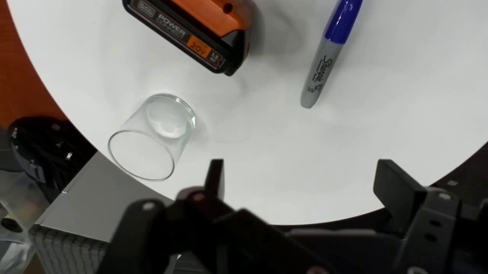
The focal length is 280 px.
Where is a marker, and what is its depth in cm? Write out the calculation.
Location: (344, 14)
Endpoints: (318, 47), (338, 55)
Span in the image = √((338 − 318)² + (55 − 47)²) = 22 px
Real span ≈ 2.2 cm
Depth = focal length × real span ÷ span in the image = 280 × 2.2 ÷ 22 = 28.0 cm
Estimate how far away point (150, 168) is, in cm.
35.0
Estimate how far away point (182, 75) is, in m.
0.354
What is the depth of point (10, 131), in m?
1.393
